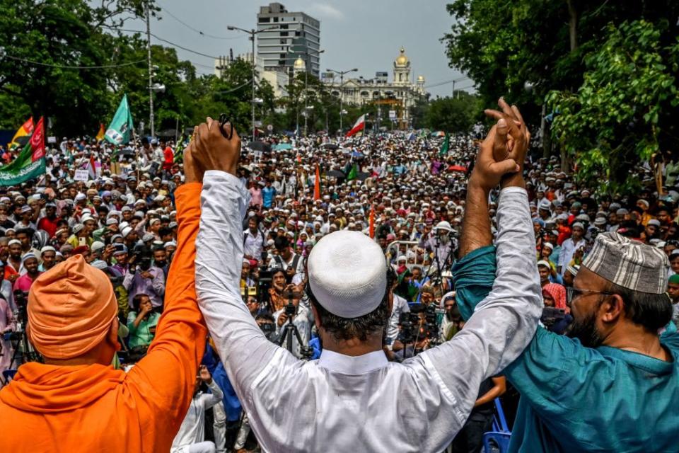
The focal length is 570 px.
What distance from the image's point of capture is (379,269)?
49.4 inches

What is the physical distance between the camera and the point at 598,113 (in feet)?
25.9

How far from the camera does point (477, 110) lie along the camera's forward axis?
102 feet

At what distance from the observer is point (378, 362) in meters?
1.27

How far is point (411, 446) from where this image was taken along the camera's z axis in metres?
1.23

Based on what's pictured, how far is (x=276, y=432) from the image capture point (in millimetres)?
1247

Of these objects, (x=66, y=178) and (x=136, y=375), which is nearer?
(x=136, y=375)

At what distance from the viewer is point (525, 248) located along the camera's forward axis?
1.33 metres

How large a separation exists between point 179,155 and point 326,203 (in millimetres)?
4240

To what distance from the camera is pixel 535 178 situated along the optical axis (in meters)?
19.6

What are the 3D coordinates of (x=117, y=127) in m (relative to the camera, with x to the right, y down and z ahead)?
(-5.68, -2.55, 14.73)

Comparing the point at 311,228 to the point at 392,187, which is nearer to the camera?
the point at 311,228

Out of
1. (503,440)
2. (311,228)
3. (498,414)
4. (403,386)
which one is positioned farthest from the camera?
(311,228)

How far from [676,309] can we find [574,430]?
4637mm

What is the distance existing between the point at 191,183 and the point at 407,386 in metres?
0.79

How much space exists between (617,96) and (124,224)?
8279 millimetres

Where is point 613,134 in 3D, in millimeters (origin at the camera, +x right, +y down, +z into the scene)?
(3997, -1346, 8383)

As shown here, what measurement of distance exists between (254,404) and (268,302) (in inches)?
210

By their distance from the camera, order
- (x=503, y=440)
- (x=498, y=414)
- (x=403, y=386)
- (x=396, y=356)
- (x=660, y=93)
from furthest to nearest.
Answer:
(x=660, y=93) > (x=396, y=356) > (x=498, y=414) > (x=503, y=440) > (x=403, y=386)

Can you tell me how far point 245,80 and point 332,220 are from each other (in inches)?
1472

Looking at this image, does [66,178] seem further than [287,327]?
Yes

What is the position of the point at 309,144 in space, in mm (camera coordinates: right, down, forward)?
(-2125, -5774, 40625)

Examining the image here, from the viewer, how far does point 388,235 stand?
439 inches
